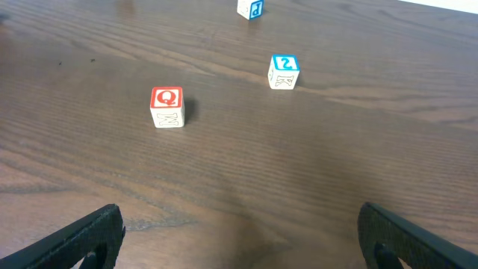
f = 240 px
the cube near x=166, y=107 camera distance	23.4 cm
width of the cube near x=166, y=107	3.2 cm
